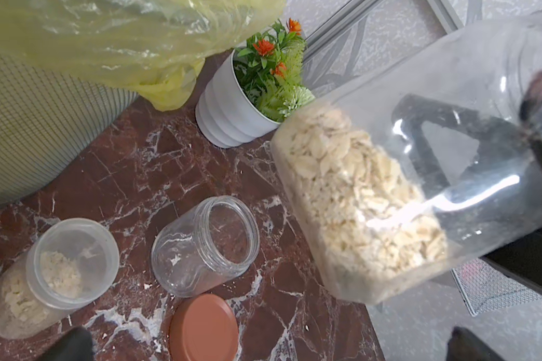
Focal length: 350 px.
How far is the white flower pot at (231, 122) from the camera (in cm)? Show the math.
Actual size ≈ 10.3 cm
Edge pixels: (209, 82), (249, 141)
Size in pixels = √((249 - 209)² + (141 - 82)²) = 71 px
Distance = focal length · actual size / size in pixels = 350 · 10.3 / 71 = 50.8 cm
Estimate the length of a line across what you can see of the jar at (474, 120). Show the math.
Actual size ≈ 6.9 cm
Edge pixels: (436, 41), (528, 233)
Size in pixels = √((528 - 436)² + (233 - 41)²) = 213 px
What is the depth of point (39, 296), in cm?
22.2
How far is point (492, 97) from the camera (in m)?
0.106
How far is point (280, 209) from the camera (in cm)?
62.6
